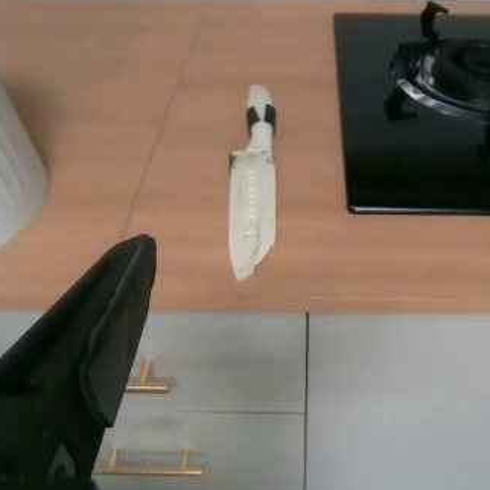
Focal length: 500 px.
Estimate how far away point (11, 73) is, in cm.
59.5
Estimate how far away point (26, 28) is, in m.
0.672
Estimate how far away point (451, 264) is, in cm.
42.1
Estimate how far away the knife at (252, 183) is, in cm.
45.7
